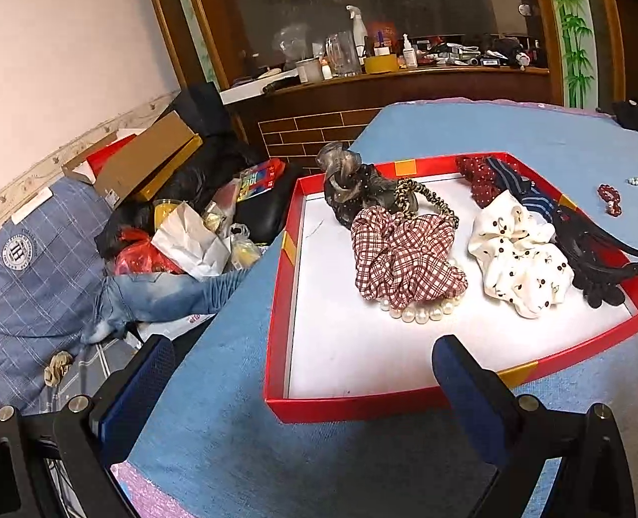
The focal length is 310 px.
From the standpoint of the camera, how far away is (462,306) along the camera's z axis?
19.2 centimetres

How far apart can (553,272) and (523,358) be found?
6.1cm

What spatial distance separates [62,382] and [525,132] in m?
1.316

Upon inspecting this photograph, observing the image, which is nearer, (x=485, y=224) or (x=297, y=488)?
(x=297, y=488)

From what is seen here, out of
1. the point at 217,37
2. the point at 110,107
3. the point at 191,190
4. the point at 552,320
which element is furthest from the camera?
the point at 110,107

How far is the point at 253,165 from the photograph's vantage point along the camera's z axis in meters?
1.184

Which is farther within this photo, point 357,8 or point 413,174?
point 357,8

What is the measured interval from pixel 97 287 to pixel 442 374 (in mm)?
1102

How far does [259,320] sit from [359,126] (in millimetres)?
890

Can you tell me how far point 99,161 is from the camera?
2.869 feet

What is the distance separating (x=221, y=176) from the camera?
3.399 feet

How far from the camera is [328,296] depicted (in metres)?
0.230

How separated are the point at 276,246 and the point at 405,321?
171mm

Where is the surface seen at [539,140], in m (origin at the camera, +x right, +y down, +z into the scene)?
(0.379, -0.196, 0.394)

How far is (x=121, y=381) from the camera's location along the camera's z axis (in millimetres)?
72

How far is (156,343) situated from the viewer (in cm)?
9.3

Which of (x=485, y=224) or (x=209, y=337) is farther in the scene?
(x=209, y=337)

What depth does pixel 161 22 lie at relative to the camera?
37.85 inches

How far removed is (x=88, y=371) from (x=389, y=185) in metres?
0.898

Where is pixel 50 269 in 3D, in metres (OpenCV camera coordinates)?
(-0.892, 0.046, 0.727)

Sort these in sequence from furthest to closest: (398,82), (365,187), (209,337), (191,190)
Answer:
1. (191,190)
2. (398,82)
3. (365,187)
4. (209,337)

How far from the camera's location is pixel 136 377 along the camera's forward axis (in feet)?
0.247

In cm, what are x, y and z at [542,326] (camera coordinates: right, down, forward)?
(14.9, 4.6, 16.1)
